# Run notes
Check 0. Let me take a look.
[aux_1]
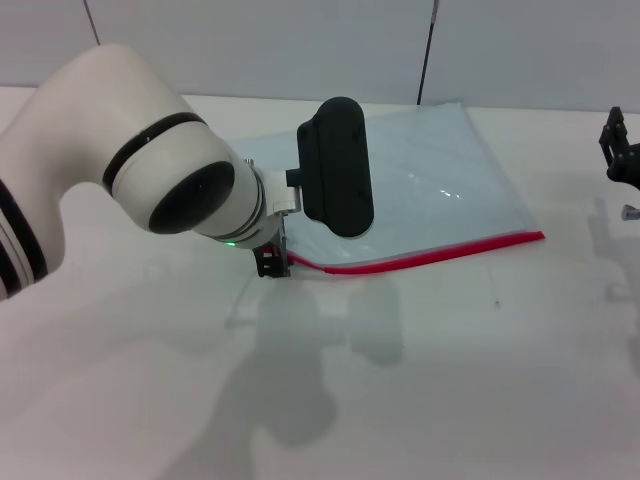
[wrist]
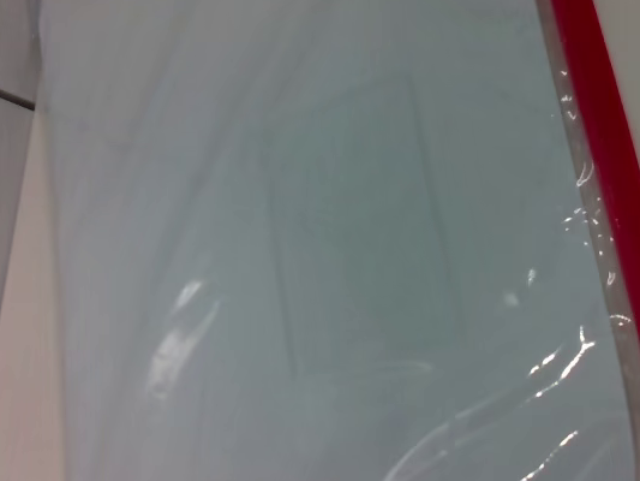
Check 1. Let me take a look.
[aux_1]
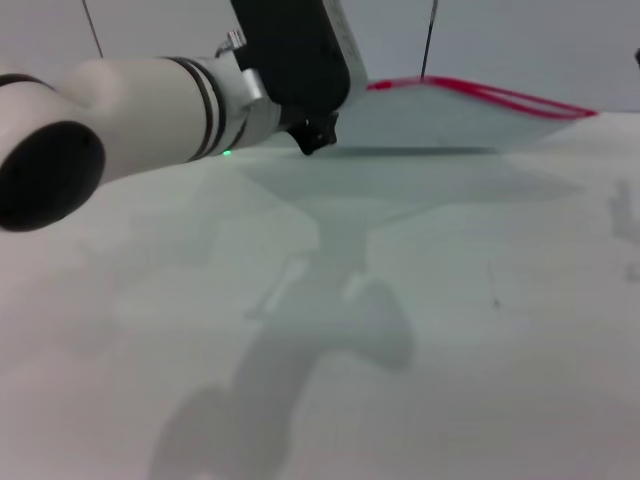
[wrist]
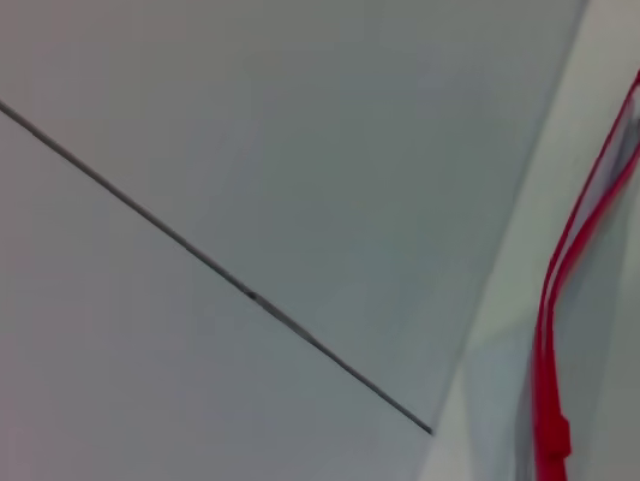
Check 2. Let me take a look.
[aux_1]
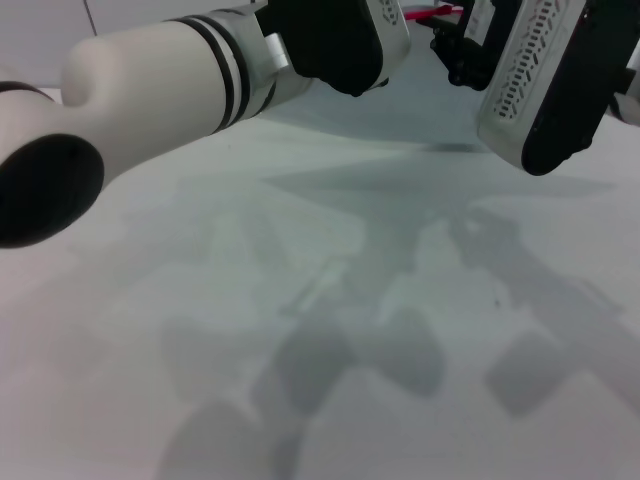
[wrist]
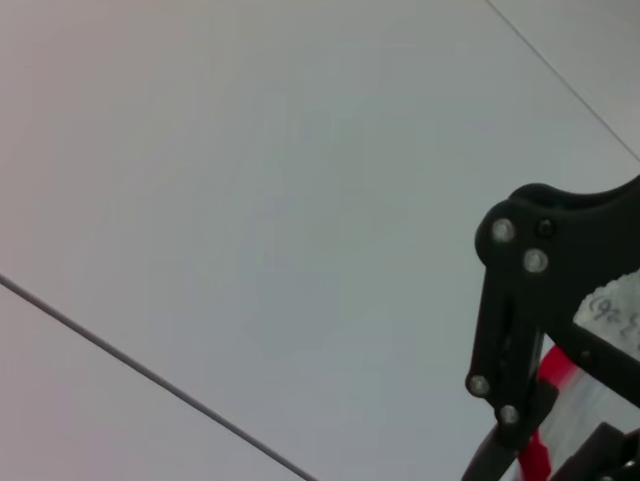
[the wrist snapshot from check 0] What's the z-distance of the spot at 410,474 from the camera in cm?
25 centimeters.
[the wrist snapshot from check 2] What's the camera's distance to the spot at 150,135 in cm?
38 centimeters.
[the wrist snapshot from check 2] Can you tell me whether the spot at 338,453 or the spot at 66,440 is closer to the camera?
The spot at 66,440.
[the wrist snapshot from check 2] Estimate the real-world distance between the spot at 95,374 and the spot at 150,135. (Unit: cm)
13 centimeters.
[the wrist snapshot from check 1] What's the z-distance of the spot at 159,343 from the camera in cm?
34 centimeters.
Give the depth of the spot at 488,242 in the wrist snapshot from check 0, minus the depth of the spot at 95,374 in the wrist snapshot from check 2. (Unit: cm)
-9 centimeters.
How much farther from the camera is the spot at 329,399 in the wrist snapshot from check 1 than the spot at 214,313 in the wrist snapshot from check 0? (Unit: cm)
10 centimeters.
